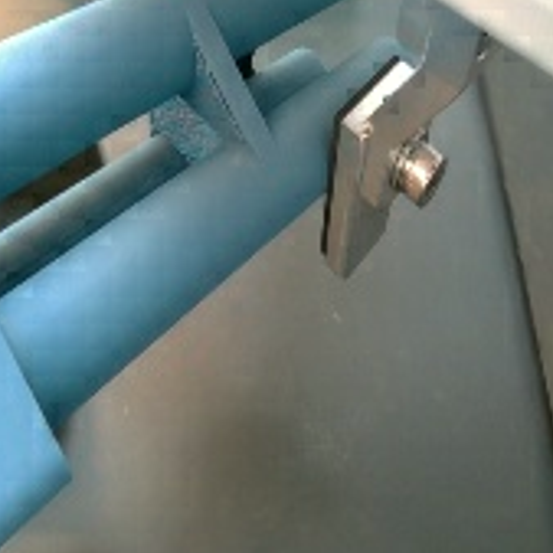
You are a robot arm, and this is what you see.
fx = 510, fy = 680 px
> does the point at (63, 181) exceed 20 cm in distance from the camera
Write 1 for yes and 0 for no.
1
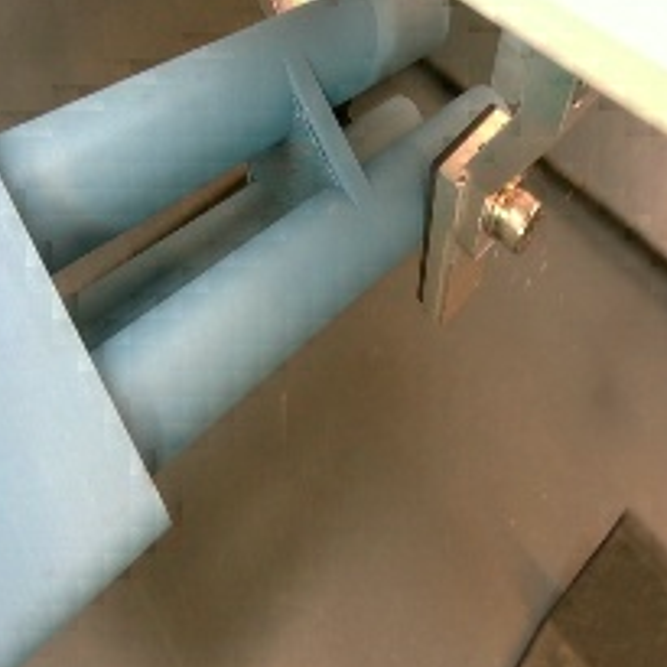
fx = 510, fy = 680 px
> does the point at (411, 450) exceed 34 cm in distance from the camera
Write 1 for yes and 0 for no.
0
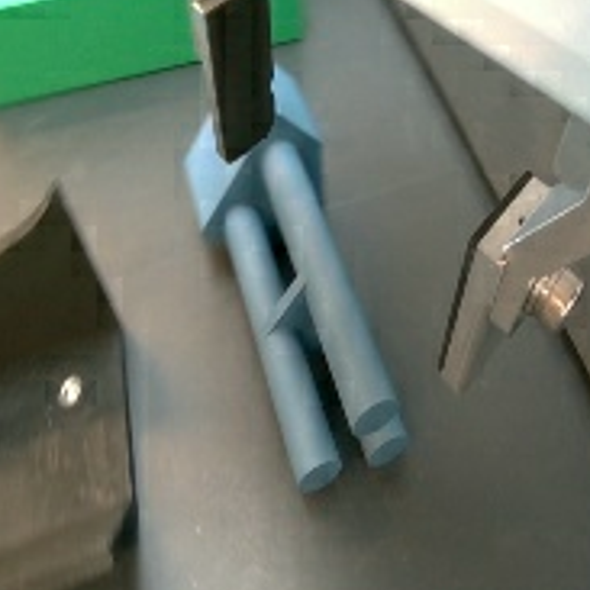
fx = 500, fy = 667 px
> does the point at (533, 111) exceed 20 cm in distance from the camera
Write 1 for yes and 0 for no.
1
